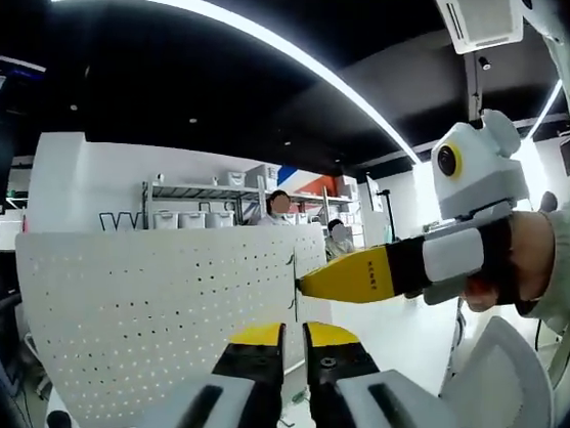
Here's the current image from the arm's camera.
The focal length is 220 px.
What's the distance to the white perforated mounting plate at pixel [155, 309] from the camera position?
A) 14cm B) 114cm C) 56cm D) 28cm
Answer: D) 28cm
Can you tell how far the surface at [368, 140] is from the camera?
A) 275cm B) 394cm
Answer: B) 394cm
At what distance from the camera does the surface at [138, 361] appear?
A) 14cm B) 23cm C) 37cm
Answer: B) 23cm
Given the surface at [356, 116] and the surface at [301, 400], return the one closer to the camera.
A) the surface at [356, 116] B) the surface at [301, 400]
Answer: B) the surface at [301, 400]
